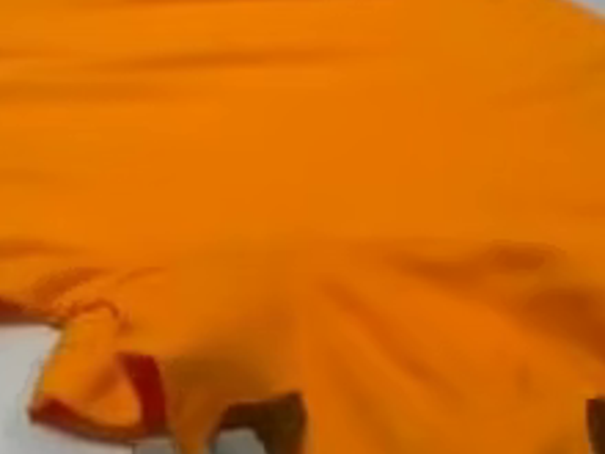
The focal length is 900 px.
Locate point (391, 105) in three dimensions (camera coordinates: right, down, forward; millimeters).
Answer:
(41, -54, 401)

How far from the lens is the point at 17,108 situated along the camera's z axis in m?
0.39

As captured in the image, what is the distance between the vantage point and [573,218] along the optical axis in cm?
31.4

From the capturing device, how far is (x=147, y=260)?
0.29 metres

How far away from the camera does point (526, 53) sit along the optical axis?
459 mm

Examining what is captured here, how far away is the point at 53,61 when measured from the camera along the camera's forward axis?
0.43m

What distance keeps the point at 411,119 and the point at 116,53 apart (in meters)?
0.15

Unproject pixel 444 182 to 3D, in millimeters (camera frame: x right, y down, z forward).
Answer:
(54, -17, 337)

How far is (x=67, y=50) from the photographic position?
0.45m

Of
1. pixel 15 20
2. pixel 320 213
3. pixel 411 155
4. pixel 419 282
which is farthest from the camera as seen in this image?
pixel 15 20

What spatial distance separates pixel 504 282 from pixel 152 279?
10.6 centimetres

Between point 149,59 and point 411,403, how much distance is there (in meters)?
0.25

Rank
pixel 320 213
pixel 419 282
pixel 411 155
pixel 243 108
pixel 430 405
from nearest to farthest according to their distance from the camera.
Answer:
pixel 430 405
pixel 419 282
pixel 320 213
pixel 411 155
pixel 243 108

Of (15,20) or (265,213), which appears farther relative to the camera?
(15,20)

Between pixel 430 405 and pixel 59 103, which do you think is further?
pixel 59 103

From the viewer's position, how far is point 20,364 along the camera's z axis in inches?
9.88

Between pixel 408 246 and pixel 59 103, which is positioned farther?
pixel 59 103

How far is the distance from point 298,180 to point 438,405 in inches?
4.68

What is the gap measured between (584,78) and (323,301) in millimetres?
224

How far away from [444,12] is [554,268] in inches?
10.77

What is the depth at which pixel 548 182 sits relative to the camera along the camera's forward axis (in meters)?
0.34

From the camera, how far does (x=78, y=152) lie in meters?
0.36

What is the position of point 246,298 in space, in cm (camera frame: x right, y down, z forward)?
(-1.6, 2.1, 27.5)
